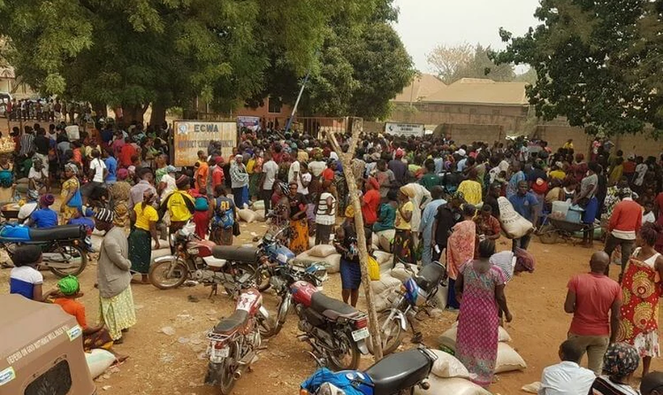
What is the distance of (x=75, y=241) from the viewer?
283 inches

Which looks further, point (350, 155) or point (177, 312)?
point (177, 312)

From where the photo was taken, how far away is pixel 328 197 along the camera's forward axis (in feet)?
26.5

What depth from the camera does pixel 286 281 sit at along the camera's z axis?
596cm

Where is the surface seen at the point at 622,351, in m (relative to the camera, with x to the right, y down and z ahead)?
(1.74, 0.92, 3.10)

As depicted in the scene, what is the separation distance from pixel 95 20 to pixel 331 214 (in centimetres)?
843

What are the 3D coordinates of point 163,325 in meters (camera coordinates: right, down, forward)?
(-1.97, 1.49, 6.07)

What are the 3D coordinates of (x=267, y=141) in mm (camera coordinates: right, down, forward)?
(-1855, -1628, 14938)

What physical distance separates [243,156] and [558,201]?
6677 mm

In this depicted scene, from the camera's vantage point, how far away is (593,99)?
44.0 feet

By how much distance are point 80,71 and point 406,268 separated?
1088 cm

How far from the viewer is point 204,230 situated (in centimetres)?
789

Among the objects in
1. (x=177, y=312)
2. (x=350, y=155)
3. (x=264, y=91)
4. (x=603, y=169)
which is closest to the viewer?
(x=350, y=155)

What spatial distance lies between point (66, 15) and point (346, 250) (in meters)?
9.74

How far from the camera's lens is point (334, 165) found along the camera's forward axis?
36.1 feet

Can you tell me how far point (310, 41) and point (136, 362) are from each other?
40.3 ft

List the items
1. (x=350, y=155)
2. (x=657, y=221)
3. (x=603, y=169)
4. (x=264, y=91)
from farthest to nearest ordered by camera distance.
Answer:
(x=264, y=91) → (x=603, y=169) → (x=657, y=221) → (x=350, y=155)

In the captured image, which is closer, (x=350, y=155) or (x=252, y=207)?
(x=350, y=155)

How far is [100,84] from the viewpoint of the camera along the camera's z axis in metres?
13.3

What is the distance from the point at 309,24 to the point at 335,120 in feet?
27.4

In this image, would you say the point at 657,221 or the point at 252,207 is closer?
the point at 657,221

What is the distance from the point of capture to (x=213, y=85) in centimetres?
1538

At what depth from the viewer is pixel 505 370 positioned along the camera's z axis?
5.33 metres
